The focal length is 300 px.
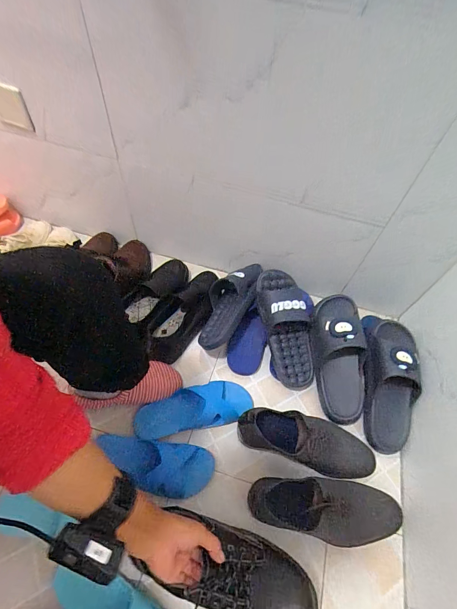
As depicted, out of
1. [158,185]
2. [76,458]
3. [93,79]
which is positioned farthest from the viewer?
[158,185]

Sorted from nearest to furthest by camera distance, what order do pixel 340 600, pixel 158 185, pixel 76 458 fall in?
pixel 76 458 → pixel 340 600 → pixel 158 185

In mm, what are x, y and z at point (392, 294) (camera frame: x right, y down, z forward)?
(419, -26, 777)

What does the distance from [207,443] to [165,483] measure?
108 millimetres

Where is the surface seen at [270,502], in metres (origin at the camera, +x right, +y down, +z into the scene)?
(0.072, 0.345, 0.529)

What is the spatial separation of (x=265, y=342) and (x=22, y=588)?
0.618 meters

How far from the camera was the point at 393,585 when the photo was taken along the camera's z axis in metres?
0.533

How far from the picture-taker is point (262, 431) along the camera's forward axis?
0.560 meters

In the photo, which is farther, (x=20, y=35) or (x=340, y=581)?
(x=20, y=35)

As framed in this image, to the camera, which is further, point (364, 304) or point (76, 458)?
point (364, 304)

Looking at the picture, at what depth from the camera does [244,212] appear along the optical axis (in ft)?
2.527

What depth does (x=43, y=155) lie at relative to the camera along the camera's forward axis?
35.03 inches

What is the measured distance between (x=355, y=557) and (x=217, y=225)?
795 mm

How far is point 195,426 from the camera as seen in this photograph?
2.142 feet

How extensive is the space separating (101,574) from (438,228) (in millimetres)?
778

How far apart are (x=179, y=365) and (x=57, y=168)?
27.62 inches

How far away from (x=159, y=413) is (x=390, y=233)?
0.628 meters

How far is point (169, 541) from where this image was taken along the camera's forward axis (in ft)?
1.285

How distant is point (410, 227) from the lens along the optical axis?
2.086 feet

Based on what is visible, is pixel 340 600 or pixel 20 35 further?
pixel 20 35

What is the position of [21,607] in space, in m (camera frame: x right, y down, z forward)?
(-0.339, 0.497, 0.501)

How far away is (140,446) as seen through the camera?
2.048 feet

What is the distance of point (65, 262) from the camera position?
0.604m
